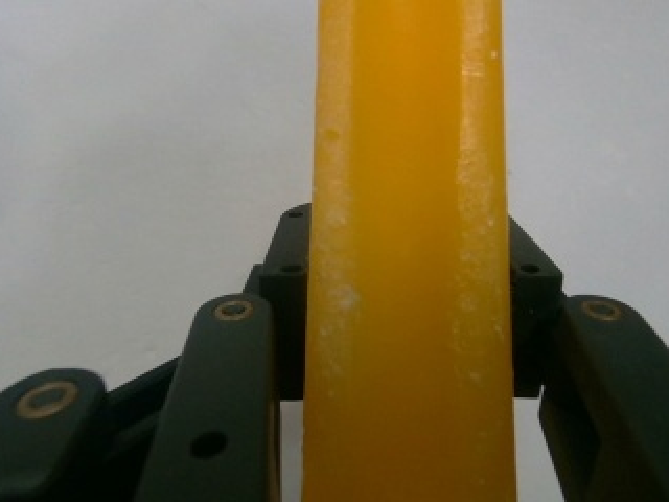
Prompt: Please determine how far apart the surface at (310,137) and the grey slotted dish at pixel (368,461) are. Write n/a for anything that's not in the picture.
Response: n/a

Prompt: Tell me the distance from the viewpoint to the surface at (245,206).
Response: About 6.5 in

